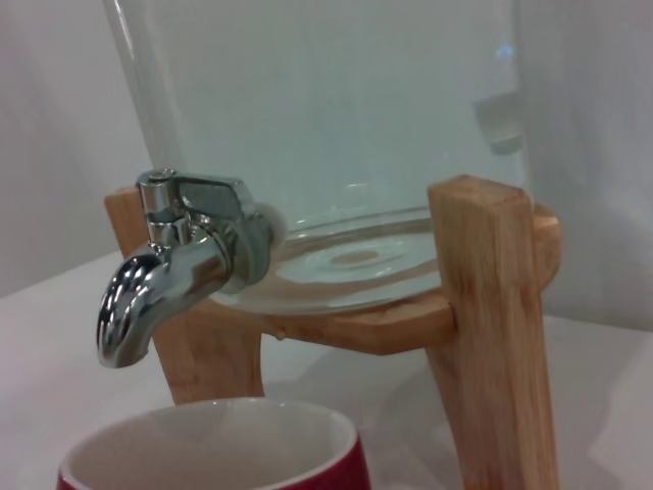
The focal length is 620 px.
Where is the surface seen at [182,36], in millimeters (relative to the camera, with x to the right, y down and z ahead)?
(-52, -72, 213)

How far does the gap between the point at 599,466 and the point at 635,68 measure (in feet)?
0.65

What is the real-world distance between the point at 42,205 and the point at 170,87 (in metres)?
0.64

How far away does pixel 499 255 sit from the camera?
0.583 ft

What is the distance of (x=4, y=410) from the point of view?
410 mm

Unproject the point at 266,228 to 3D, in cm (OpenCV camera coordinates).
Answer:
(-2.4, -0.7, 21.9)

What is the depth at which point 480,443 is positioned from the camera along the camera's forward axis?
0.22 metres

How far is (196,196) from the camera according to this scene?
173 millimetres

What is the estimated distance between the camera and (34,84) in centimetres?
70.0

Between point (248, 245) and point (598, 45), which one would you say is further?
point (598, 45)

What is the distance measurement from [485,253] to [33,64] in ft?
2.17

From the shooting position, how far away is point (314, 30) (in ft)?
0.72

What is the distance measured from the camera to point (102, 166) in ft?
2.26

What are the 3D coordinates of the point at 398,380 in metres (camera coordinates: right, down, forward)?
(0.038, 0.078, 0.364)

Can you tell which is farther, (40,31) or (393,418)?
(40,31)

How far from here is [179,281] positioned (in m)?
0.20

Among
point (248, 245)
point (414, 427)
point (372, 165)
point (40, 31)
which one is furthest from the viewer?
point (40, 31)

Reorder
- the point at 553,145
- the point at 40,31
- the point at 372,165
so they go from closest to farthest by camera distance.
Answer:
the point at 372,165, the point at 553,145, the point at 40,31

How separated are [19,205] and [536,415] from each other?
2.531ft

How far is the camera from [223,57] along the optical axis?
0.21 metres

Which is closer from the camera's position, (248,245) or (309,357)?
(248,245)

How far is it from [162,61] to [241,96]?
29mm

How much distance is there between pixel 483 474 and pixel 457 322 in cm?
6.2
